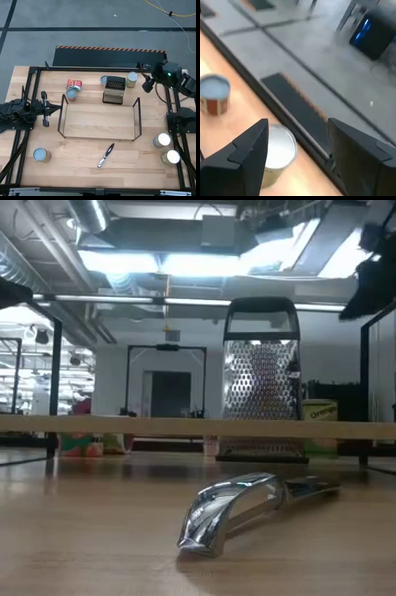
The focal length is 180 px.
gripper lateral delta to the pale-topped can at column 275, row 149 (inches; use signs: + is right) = -0.8
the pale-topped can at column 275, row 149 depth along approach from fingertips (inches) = 4.4
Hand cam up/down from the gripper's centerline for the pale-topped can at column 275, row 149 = down
